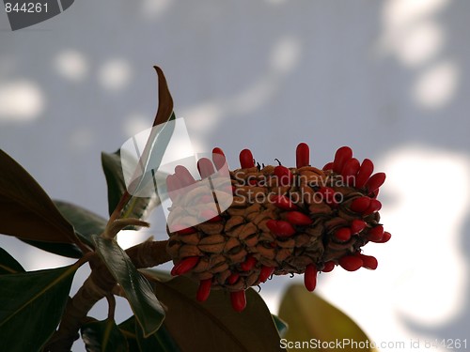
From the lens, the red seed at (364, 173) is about 17 inches away.
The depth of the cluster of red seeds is 16 inches.
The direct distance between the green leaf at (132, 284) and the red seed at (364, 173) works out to 4 inches.
